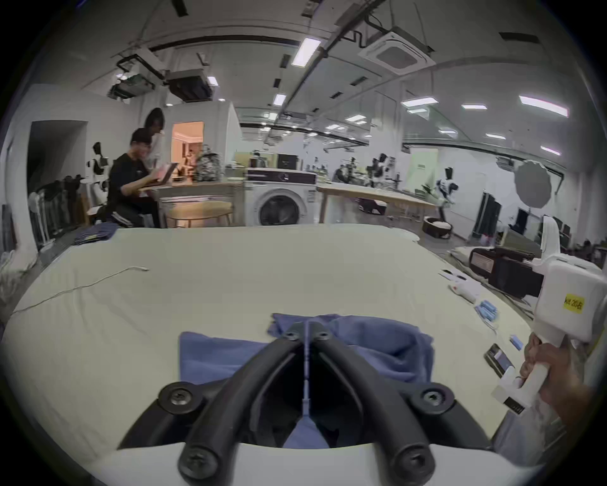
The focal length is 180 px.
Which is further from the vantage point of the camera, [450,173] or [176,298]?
[450,173]

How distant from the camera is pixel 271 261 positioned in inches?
24.75

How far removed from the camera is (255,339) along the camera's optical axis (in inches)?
13.05

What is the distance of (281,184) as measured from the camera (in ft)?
4.55

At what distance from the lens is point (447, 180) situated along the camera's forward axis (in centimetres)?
293.2

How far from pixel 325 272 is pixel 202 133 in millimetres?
6524

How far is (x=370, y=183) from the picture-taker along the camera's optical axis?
4.41 meters

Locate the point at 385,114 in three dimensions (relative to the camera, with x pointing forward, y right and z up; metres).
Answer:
(5.185, 3.080, 4.834)

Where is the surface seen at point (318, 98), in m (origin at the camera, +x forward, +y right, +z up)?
(7.288, 0.754, 7.432)

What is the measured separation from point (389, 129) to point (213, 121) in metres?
6.31

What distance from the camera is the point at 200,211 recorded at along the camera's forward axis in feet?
5.07

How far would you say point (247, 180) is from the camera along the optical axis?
1.30 metres

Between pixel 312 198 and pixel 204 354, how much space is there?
1.41m

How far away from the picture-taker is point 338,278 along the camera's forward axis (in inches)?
22.50

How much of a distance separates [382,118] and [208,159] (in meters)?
6.67

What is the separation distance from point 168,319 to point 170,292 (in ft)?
0.33

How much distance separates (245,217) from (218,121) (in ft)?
18.19

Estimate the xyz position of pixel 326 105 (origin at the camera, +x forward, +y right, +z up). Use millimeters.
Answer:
(7579, 1164, 7220)

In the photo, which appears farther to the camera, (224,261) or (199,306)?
(224,261)

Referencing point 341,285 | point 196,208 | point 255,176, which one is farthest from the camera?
point 196,208

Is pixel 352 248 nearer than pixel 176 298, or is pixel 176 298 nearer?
pixel 176 298

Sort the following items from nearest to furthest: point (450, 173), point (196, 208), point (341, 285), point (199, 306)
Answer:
point (199, 306) < point (341, 285) < point (196, 208) < point (450, 173)

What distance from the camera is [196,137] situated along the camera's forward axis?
498.6 cm
